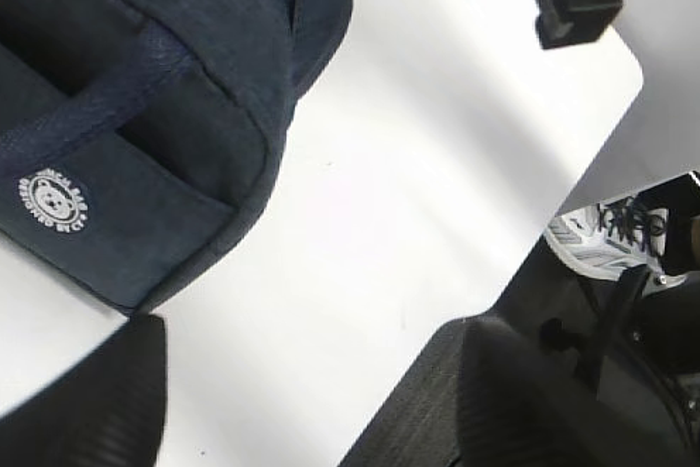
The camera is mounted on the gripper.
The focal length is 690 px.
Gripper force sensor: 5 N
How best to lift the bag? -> Grip its strap firmly
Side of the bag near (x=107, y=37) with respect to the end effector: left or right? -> Left.
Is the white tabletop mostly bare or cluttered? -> The white tabletop is mostly bare.
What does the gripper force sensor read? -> The gripper force sensor reads 5 N.
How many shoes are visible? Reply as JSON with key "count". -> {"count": 1}
